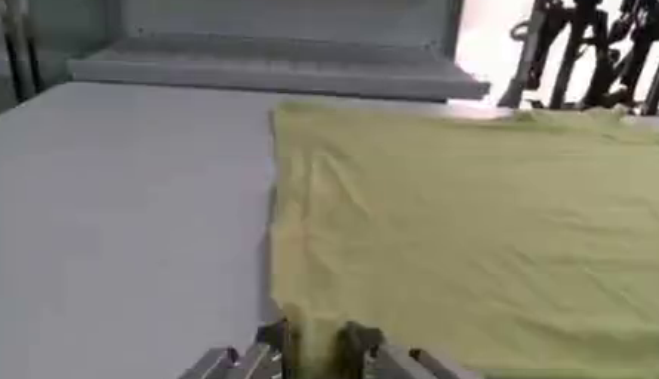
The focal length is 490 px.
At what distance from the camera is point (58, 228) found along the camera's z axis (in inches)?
10.36

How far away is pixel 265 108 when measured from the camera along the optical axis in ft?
1.58

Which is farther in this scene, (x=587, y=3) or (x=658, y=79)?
(x=658, y=79)

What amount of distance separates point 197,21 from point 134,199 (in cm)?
115.3

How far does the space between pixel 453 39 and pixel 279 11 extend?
18.17 inches

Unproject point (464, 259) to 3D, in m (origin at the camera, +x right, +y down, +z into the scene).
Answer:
(0.074, 0.039, 0.276)

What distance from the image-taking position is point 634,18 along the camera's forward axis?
3.917ft

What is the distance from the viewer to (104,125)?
0.41 metres

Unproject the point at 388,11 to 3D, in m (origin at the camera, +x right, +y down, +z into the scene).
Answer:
(0.155, -0.478, 1.363)

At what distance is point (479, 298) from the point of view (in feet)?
0.81

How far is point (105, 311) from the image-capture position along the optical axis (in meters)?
0.21

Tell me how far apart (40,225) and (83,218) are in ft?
0.08

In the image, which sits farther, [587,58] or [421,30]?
[421,30]

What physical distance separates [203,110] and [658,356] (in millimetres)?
388

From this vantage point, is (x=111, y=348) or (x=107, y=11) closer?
(x=111, y=348)

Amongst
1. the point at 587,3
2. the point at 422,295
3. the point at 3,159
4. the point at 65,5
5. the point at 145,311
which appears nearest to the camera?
the point at 145,311

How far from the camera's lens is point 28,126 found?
0.40m

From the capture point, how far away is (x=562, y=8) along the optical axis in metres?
1.23

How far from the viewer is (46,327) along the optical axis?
0.20 meters

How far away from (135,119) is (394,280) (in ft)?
0.96

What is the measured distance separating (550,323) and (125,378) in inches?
7.44

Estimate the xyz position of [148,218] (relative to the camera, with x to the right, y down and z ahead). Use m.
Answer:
(-0.107, 0.017, 0.281)

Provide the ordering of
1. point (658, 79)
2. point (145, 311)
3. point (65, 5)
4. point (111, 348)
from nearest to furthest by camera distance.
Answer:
1. point (111, 348)
2. point (145, 311)
3. point (65, 5)
4. point (658, 79)
